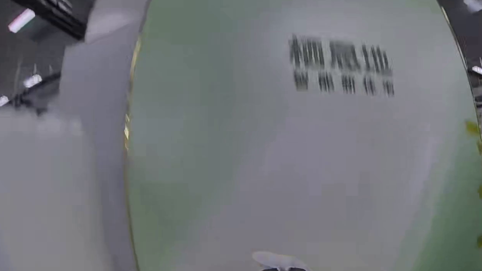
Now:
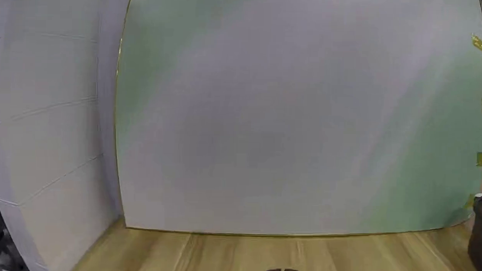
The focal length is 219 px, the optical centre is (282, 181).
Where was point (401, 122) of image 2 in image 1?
[410, 245]
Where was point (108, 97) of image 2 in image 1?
[133, 260]
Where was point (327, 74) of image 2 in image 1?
[341, 227]
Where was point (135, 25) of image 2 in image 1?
[143, 188]
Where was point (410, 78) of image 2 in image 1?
[414, 202]
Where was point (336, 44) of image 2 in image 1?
[347, 194]
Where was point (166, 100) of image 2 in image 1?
[195, 269]
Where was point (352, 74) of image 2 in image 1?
[364, 219]
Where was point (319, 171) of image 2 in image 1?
out of view
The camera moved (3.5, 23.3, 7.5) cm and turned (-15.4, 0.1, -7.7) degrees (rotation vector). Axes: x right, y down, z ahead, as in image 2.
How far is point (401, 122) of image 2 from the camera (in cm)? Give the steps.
Same point in image 1: (410, 245)
Lens distortion: too large to triangulate
Depth by eye ~ 50.5 cm
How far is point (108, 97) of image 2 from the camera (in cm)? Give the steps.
Same point in image 1: (133, 260)
Lens distortion: too large to triangulate
Depth by eye ~ 41.4 cm
